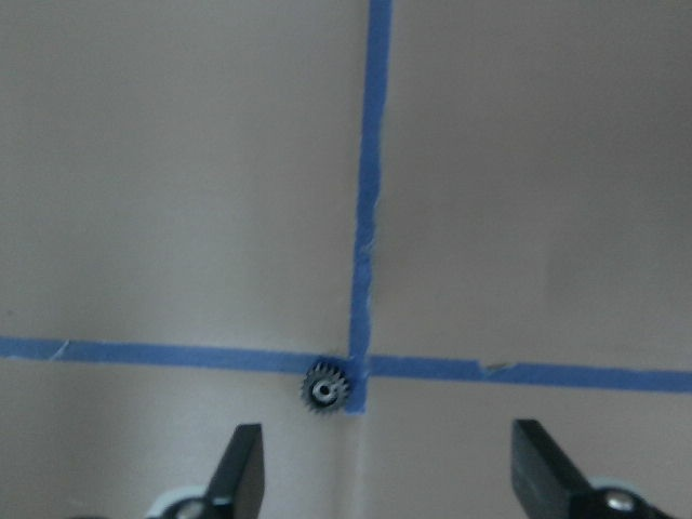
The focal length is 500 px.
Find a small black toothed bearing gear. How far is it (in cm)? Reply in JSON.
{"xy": [325, 389], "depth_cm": 23.8}
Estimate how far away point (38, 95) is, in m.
0.239
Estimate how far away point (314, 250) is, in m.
0.236
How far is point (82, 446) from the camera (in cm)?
24.6
